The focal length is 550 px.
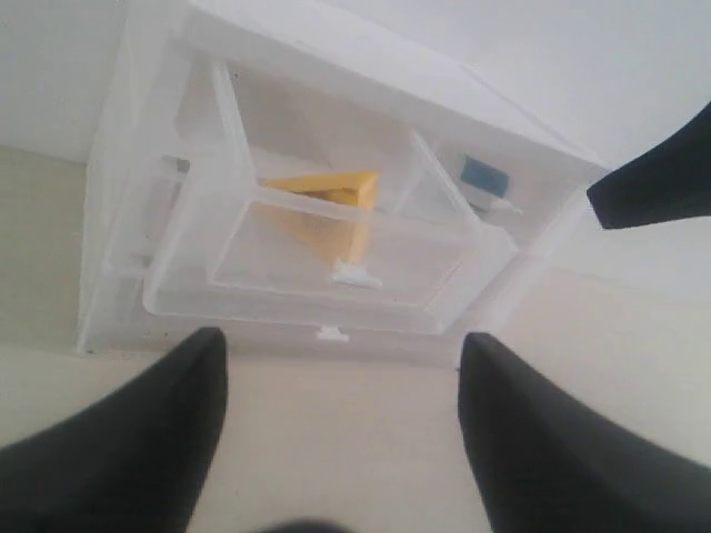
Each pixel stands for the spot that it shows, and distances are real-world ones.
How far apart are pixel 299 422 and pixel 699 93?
599mm

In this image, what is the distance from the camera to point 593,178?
1.394 ft

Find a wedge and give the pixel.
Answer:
(331, 195)

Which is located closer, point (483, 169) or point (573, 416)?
point (573, 416)

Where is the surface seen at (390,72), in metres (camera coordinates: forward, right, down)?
(0.353, 0.024, -0.109)

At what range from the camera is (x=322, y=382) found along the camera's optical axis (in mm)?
432

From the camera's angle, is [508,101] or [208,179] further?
[508,101]

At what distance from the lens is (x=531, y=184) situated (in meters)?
0.424

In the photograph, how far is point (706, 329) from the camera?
945 mm

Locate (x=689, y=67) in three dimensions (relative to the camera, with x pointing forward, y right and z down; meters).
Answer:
(0.624, 0.379, -0.197)

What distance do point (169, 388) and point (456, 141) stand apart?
30.9 cm

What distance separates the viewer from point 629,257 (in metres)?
0.881

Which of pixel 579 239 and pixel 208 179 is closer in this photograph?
pixel 208 179

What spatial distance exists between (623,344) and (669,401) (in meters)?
0.100

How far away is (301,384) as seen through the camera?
42.0 cm

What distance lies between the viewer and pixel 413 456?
0.408m

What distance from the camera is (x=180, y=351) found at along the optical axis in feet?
0.332

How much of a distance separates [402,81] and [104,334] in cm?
25.5
